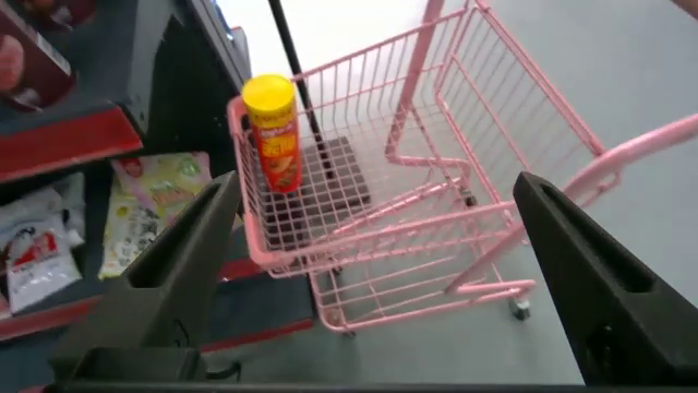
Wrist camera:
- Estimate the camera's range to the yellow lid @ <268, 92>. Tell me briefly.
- The depth is 0.464 m.
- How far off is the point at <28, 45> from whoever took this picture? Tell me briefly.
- I'd estimate 0.289 m.
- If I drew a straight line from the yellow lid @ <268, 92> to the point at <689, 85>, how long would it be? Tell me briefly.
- The distance is about 1.821 m.
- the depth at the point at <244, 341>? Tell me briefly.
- I'd estimate 1.046 m.
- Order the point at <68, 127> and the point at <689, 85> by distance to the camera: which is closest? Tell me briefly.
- It looks like the point at <68, 127> is nearer.
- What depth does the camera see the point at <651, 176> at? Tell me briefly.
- About 1.197 m from the camera.
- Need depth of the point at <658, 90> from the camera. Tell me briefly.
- The depth is 1.449 m.
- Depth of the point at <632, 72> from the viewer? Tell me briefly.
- It's 1.503 m away.
